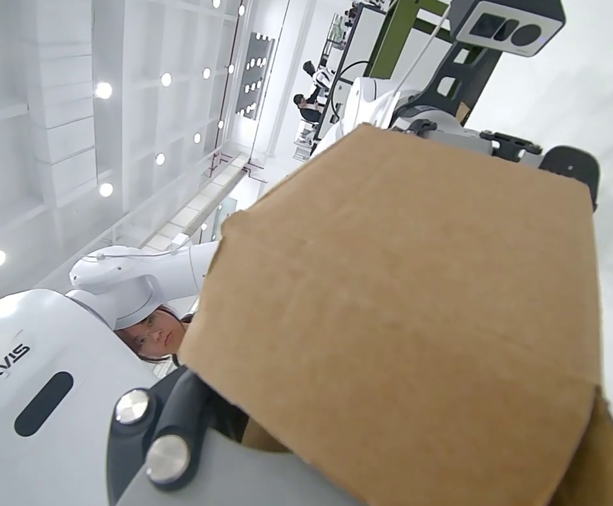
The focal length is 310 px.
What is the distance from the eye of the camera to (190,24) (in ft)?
16.186

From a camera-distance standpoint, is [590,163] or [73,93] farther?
[73,93]

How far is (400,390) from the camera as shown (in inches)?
2.00

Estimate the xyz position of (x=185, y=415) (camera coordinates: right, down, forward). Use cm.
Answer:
(-2.7, 3.5, 6.5)

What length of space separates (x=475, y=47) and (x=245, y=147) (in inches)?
276.38

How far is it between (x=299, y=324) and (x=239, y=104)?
7448 millimetres

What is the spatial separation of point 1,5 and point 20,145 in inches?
56.33

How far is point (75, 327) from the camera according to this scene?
36.2 centimetres

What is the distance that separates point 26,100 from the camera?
3.187 metres

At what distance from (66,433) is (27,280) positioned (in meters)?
4.681

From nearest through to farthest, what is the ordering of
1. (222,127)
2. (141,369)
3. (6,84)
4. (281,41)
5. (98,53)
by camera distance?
(141,369), (6,84), (98,53), (281,41), (222,127)

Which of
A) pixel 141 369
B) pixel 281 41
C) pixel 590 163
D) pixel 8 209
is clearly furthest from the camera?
pixel 281 41

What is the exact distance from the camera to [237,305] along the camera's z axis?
0.061 m

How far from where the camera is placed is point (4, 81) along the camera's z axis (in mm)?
2855

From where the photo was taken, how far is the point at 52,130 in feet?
11.193

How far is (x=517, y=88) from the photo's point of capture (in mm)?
418

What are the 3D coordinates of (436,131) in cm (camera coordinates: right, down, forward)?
(9.0, -8.7, 21.5)

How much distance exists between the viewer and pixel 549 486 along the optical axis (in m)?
0.044

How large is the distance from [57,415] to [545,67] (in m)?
0.698

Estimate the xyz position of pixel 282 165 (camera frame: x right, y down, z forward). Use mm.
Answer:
(-573, -1865, 6402)

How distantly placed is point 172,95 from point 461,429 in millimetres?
6245

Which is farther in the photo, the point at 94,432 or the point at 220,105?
the point at 220,105

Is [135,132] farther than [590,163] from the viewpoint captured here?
Yes
